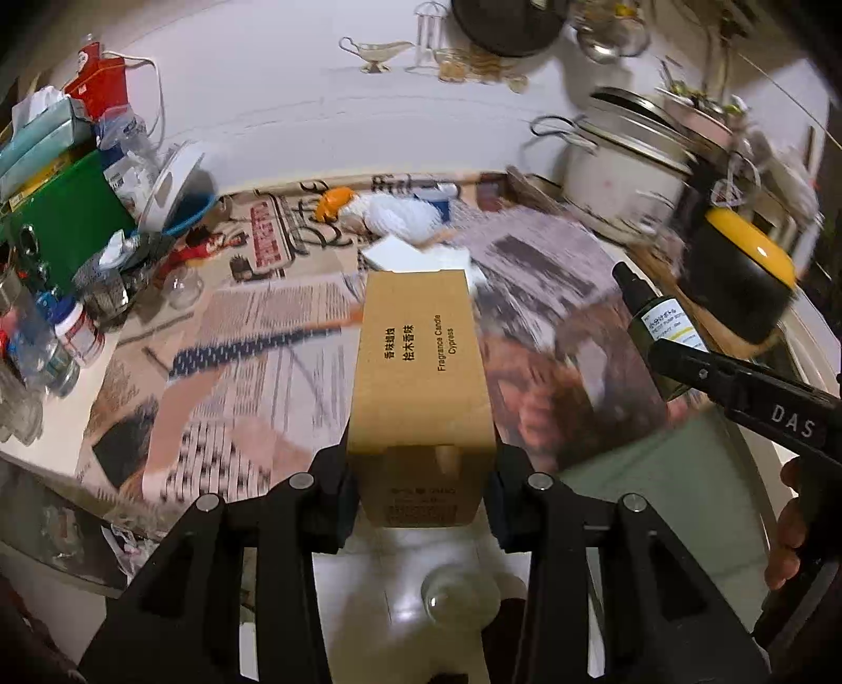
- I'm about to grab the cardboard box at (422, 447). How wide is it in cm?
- ~3.8 cm
